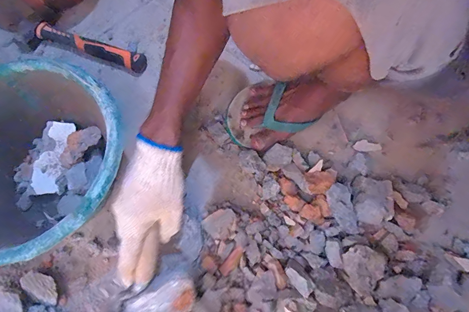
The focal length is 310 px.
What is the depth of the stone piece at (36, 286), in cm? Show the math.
Opposite edges: (20, 286), (56, 286)
True size ≈ 5.1 cm
Size in the image = 56 - 20 = 36 px
Distance = focal length * true size / size in the image = 310 * 5.1 / 36 = 43.9 cm
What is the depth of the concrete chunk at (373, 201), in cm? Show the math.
Opposite edges: (373, 178), (373, 226)
True size ≈ 7.3 cm
Size in the image = 226 - 178 = 48 px
Distance = focal length * true size / size in the image = 310 * 7.3 / 48 = 47.1 cm
